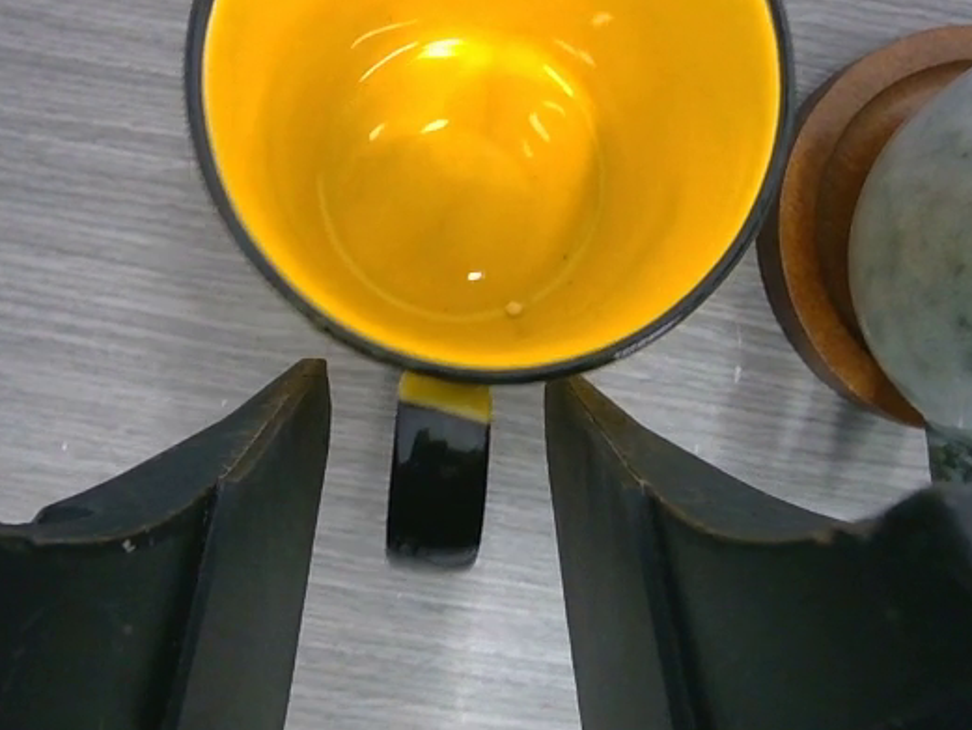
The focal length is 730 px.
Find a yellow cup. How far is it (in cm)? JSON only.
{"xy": [491, 71], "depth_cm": 14.7}
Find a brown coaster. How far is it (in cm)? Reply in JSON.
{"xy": [860, 107], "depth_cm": 18.9}
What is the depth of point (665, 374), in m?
0.197
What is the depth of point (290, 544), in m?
0.113
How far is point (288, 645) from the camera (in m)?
0.113
